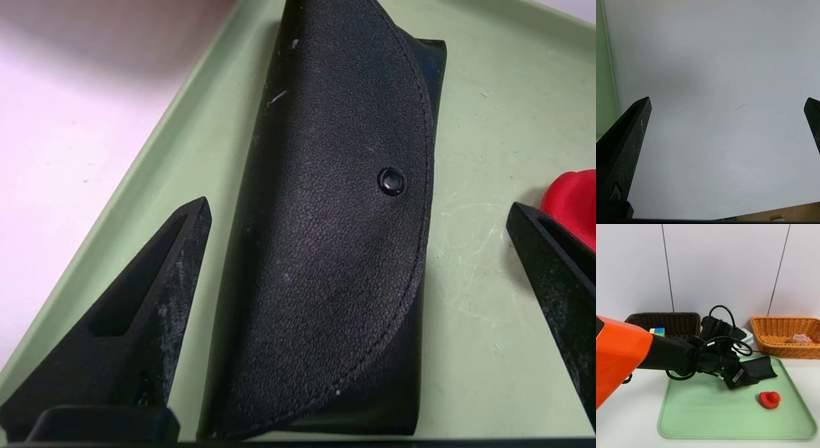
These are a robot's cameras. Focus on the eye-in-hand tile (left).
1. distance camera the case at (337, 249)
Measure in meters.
0.127
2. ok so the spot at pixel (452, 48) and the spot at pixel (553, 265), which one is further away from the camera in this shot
spot at pixel (452, 48)
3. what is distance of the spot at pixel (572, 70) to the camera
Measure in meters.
0.179
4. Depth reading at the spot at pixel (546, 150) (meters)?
0.169
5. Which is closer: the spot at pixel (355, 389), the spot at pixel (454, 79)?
spot at pixel (355, 389)
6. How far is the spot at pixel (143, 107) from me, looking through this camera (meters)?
0.185
